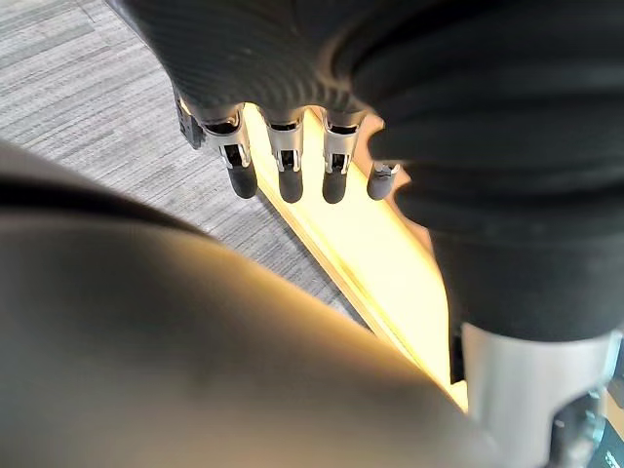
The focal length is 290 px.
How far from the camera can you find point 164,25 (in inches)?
2.59

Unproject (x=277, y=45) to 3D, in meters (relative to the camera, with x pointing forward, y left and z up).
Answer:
(0.068, 0.010, 0.046)

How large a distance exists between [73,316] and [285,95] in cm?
7.7

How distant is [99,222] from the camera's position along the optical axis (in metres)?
0.07

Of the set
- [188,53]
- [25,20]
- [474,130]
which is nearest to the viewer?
[474,130]

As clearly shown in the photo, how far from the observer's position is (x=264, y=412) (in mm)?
65

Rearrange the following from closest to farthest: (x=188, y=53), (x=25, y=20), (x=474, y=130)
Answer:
(x=474, y=130) → (x=188, y=53) → (x=25, y=20)

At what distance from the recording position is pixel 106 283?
0.214 ft

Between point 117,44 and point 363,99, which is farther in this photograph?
point 117,44

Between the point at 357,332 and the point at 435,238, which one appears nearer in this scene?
the point at 435,238

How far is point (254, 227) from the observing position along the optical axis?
0.65m

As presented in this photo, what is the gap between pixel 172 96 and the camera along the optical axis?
0.72 meters

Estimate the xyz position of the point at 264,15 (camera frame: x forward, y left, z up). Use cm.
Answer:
(6.0, 1.2, 4.7)

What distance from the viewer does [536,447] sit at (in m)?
0.06

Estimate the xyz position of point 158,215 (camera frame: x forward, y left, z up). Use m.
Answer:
(0.086, 0.048, 0.008)

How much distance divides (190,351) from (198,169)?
68.9 cm

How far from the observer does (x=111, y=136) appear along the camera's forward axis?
64.9 cm

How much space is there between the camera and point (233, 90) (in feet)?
0.29

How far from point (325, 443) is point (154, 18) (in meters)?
0.10

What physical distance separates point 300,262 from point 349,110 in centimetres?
55.5

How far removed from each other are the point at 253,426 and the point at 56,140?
0.82m

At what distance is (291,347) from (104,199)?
64 millimetres
